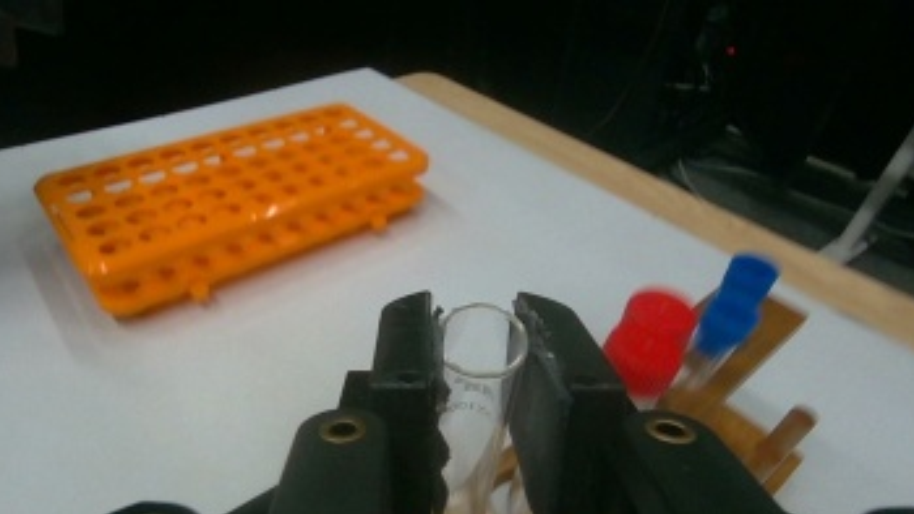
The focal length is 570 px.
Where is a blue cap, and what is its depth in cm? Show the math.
Position in the image: (729, 317)
Edges: (711, 357), (740, 298)
Span in pixels = sqrt((740 - 711)^2 + (357 - 298)^2) = 66 px
Physical span ≈ 2.2 cm
Depth = focal length * physical span / span in pixels = 570 * 2.2 / 66 = 19.0 cm
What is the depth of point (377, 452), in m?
0.067
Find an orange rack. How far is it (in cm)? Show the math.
Position in the image: (181, 215)
Edges: (70, 251), (426, 160)
Span in pixels = sqrt((426 - 70)^2 + (251 - 160)^2) = 367 px
Physical span ≈ 23.5 cm
Depth = focal length * physical span / span in pixels = 570 * 23.5 / 367 = 36.5 cm
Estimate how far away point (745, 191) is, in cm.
179.0
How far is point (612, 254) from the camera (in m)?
0.419
